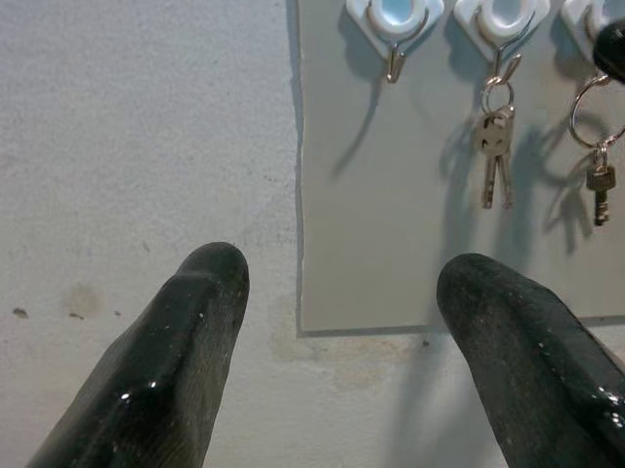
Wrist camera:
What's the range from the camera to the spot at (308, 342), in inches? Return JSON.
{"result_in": 11.6}
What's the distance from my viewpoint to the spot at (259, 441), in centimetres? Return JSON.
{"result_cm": 32.5}
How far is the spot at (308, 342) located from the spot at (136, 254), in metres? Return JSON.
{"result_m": 0.136}
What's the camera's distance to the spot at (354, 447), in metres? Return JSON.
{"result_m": 0.333}
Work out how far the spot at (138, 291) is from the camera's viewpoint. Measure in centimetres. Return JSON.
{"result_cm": 27.3}
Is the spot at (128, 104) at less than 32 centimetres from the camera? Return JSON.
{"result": true}
